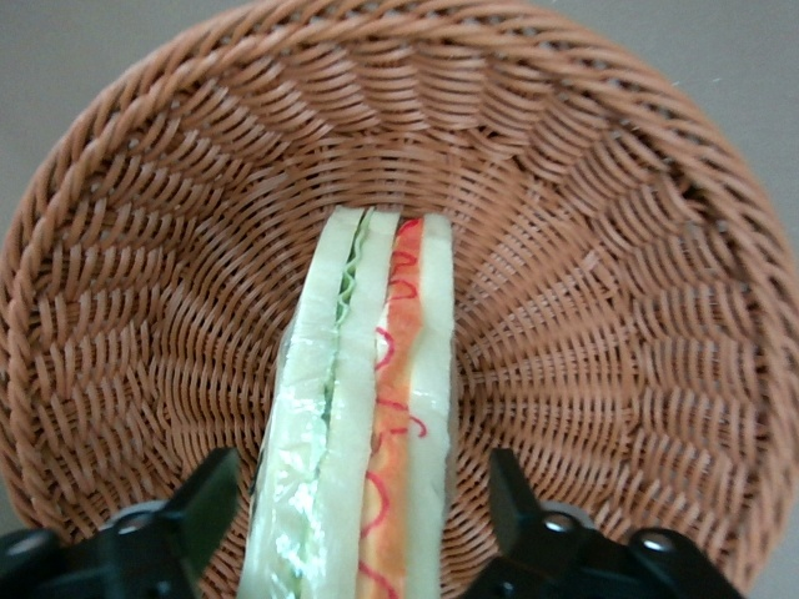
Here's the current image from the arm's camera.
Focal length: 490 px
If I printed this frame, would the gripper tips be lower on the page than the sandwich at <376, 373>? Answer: Yes.
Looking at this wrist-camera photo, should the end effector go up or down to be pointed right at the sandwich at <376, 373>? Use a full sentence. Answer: Aiming the end effector at the sandwich at <376, 373> requires, in the camera image, a move up.
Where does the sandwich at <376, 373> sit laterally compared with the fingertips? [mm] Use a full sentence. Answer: The horizontal offset in the image from the tool tip to the sandwich at <376, 373> is 4 millimetres right.
